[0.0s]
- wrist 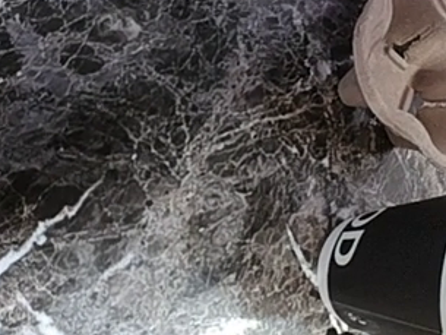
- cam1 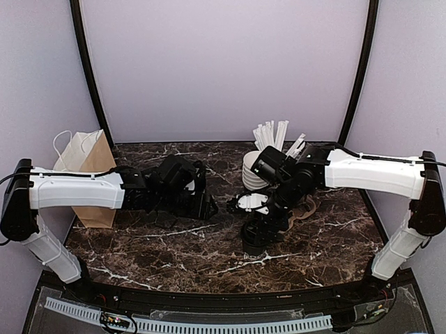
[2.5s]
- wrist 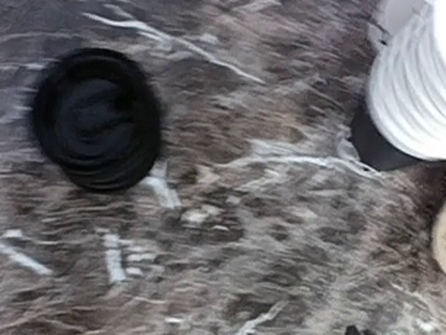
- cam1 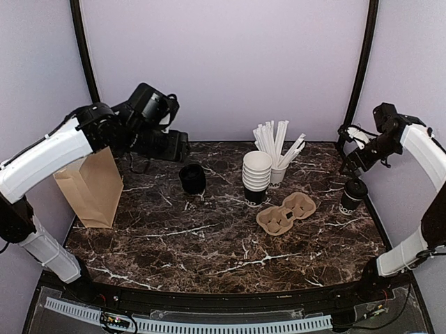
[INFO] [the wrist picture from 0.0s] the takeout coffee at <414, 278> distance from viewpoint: 0.183 metres
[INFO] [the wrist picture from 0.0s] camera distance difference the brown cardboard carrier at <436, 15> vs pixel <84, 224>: 0.056 metres
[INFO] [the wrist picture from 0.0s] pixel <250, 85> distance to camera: 0.251 metres
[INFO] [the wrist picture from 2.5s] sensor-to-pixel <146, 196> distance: 0.395 metres
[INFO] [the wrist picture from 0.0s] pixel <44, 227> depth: 0.202 metres
